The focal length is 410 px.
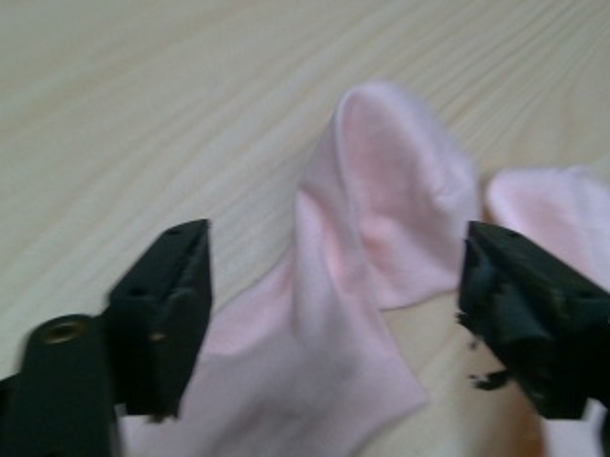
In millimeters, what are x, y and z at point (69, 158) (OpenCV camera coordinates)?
(-100, -30, 173)

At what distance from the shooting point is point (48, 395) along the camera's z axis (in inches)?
2.19

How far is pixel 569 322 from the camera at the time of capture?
0.07 metres

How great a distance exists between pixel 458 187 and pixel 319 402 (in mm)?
86

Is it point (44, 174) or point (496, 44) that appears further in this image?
point (496, 44)

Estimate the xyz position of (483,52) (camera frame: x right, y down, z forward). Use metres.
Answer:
(0.094, -0.093, 0.217)

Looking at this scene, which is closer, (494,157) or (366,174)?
(366,174)

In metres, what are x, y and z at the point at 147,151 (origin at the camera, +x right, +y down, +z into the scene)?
(-0.068, -0.033, 0.177)

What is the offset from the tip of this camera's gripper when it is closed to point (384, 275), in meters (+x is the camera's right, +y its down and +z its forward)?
(0.020, 0.011, 0.041)

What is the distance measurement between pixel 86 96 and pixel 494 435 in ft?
0.71

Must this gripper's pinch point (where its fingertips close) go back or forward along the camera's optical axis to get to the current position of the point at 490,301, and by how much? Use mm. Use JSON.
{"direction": "back", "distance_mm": 27}

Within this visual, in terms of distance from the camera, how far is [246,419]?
136mm

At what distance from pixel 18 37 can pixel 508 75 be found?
24.7cm

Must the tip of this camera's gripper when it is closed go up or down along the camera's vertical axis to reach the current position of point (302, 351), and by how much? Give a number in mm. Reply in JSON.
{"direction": "down", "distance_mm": 37}

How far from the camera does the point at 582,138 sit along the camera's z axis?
19.6cm

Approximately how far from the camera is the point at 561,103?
0.20 m

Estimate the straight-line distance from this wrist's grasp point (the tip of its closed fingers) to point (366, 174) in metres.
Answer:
0.04

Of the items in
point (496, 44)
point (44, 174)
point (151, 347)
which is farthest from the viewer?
point (496, 44)

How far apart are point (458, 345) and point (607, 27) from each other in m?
0.21

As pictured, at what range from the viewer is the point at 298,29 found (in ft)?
0.71

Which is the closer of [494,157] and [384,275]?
[384,275]

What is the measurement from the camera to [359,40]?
21.5 centimetres

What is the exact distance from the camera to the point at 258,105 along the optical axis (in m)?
0.19

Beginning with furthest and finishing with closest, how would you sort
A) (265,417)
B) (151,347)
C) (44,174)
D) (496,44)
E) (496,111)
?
(496,44) → (496,111) → (44,174) → (265,417) → (151,347)

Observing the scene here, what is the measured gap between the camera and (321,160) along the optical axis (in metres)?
0.14

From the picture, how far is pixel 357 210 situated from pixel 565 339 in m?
0.09

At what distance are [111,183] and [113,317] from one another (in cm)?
11.7
